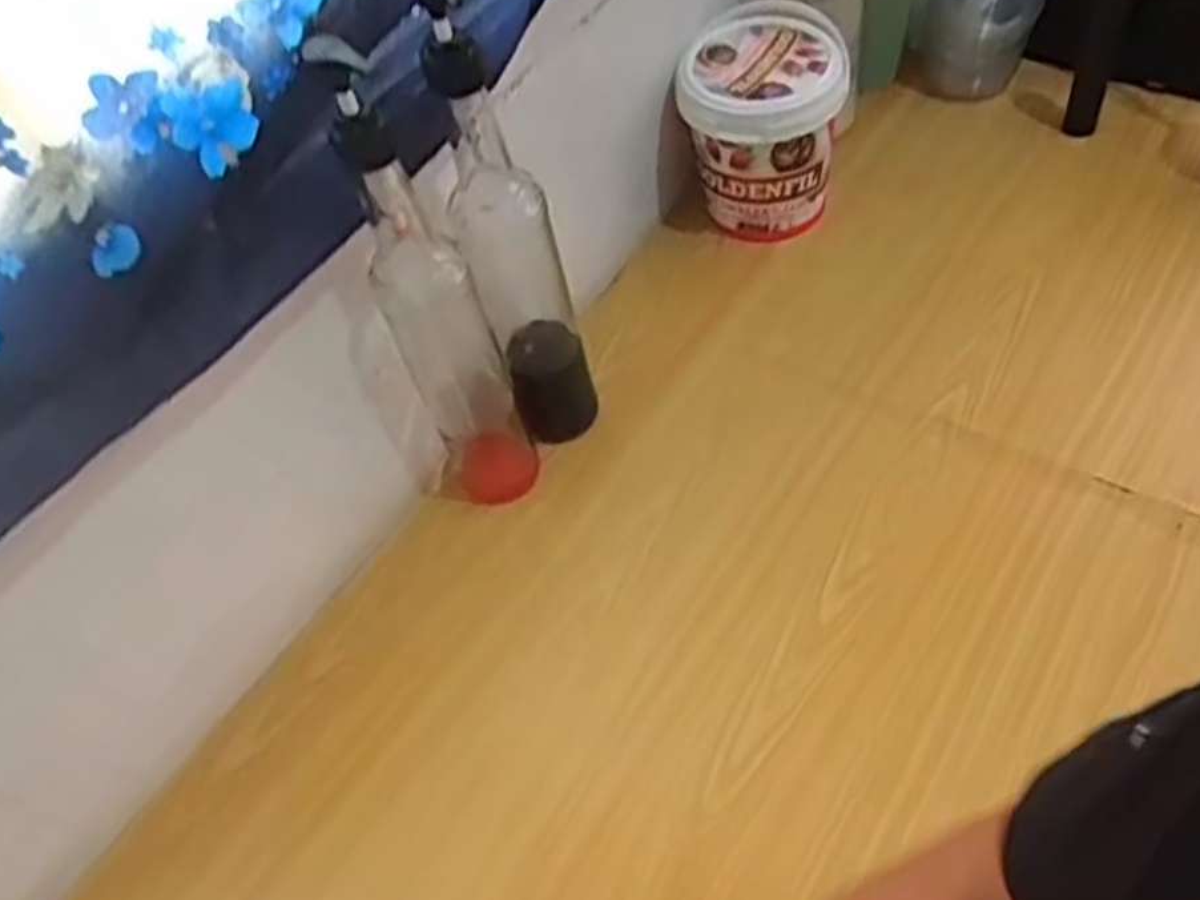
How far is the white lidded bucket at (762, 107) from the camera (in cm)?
79.3
